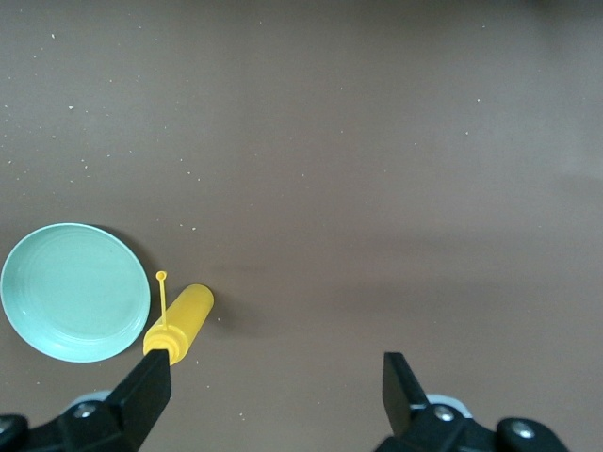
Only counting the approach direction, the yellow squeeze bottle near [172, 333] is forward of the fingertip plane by 207 millimetres.
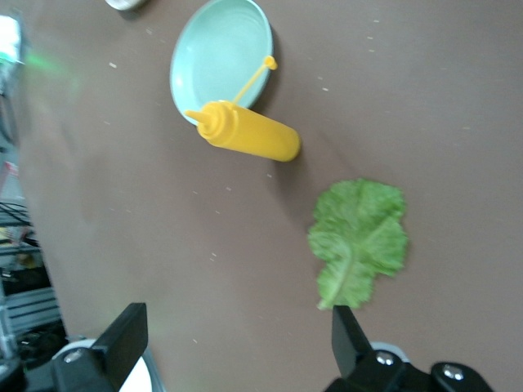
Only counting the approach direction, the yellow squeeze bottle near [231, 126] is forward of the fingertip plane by 163 millimetres.
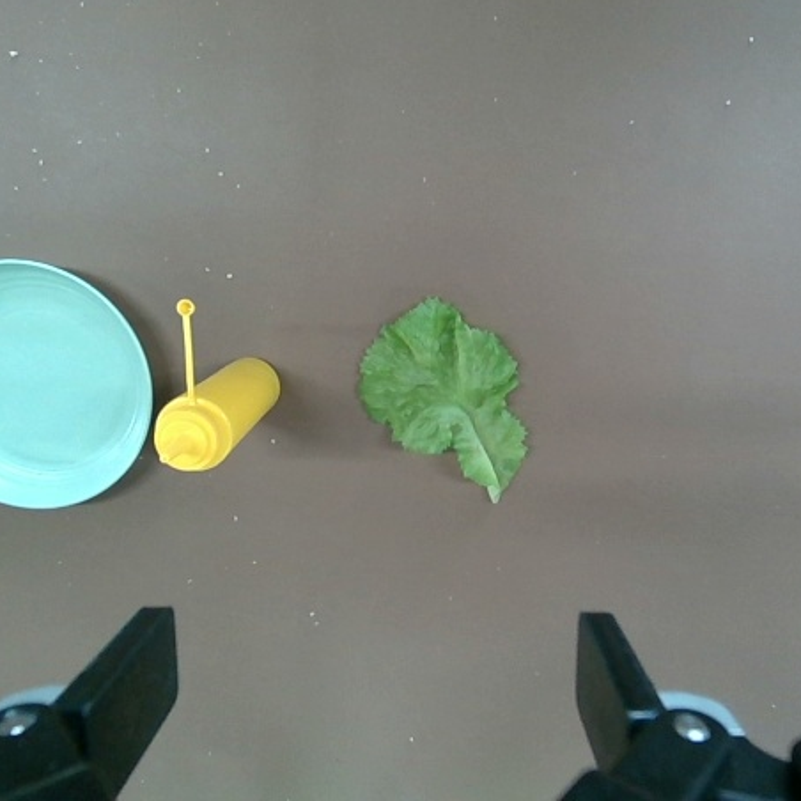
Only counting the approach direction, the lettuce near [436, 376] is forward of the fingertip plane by 382 millimetres.
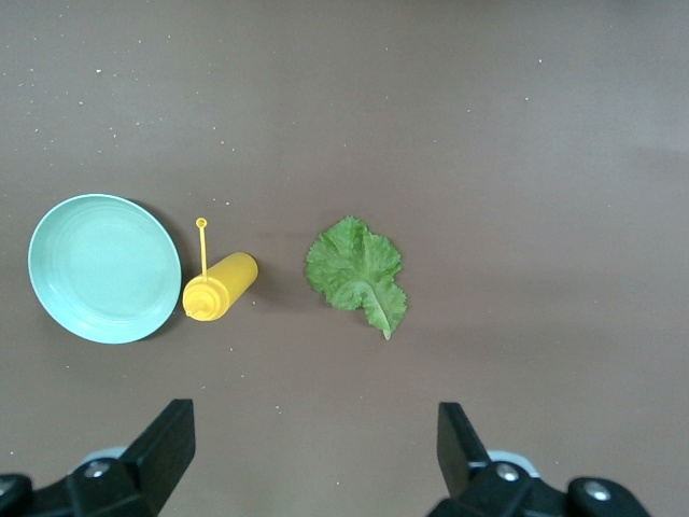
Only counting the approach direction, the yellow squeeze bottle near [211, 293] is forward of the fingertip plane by 251 millimetres.
